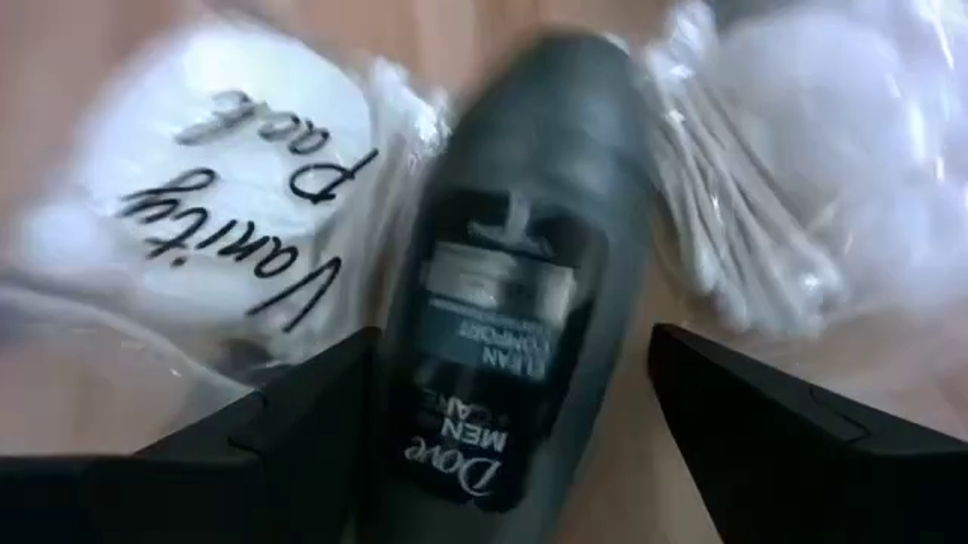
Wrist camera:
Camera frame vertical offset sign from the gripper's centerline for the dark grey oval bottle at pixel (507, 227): up
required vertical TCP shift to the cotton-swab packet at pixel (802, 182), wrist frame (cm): 3.5 up
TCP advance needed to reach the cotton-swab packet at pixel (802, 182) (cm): 1.9
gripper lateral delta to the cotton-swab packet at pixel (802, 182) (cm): 6.5 right
